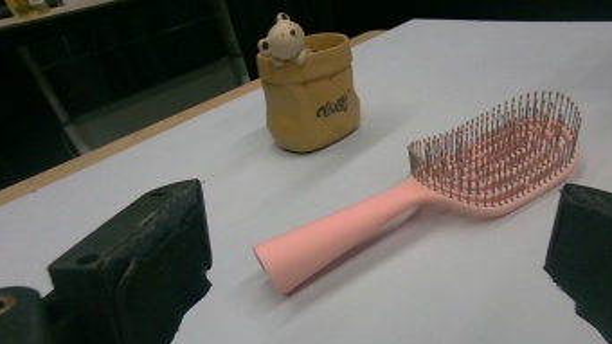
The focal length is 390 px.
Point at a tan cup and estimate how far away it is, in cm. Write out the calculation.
Location: (312, 99)
Endpoints: (266, 100), (353, 86)
Span in pixels = sqrt((353 - 266)^2 + (100 - 86)^2) = 88 px
Actual span ≈ 7.3 cm
Distance from the camera = focal length * actual span / span in pixels = 390 * 7.3 / 88 = 32.4 cm
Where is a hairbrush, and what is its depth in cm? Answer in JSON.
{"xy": [486, 166], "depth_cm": 24.7}
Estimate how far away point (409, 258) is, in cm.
21.9
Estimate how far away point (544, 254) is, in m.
0.21
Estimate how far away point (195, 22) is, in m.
1.65
